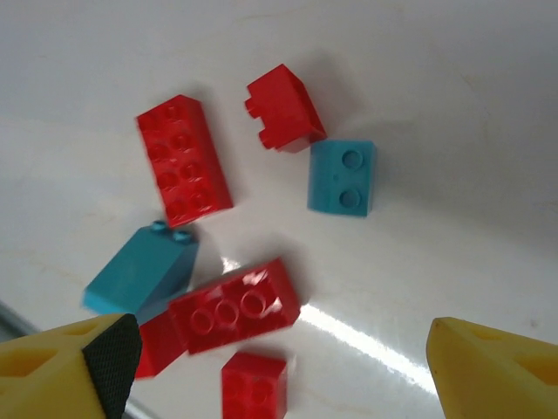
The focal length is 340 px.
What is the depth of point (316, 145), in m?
0.157
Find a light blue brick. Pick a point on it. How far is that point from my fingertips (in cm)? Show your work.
Where the fingertips would meet: at (282, 332), depth ~ 9.4 cm
Light blue brick: at (342, 163), depth ~ 14.2 cm
Forward = object depth - fingertip depth = 14.2 - 9.4 = 4.8 cm
Right of the fingertips ~ 2.6 cm
Down from the fingertips ~ -5.3 cm
Distance = sqrt(forward**2 + right**2 + down**2) = sqrt(4.8**2 + 2.6**2 + (-5.3)**2) = 7.6 cm
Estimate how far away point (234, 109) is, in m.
0.186
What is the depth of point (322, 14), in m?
0.166
